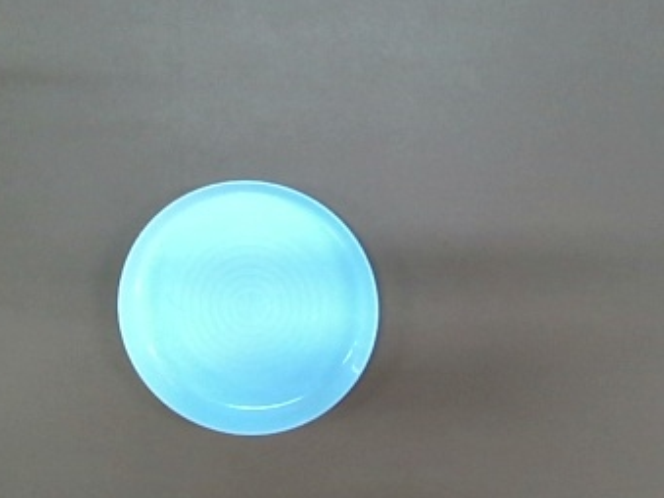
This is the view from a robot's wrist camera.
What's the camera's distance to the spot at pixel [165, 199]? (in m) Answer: 0.542
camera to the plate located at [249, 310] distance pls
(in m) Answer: 0.545
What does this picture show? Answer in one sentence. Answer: A round, shiny light blue plate sits on a plain grey-brown surface.
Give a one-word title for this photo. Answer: Plate
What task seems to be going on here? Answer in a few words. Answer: Unclear; possibly picking up a plate
